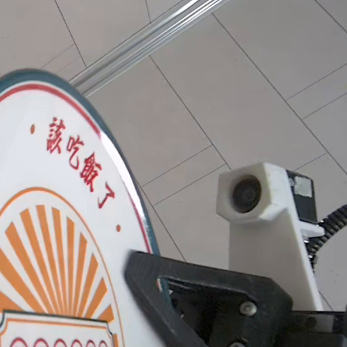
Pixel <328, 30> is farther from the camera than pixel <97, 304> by 69.0 centimetres.
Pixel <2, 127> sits 13.5 centimetres from the camera.
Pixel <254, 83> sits 86.4 centimetres from the camera.
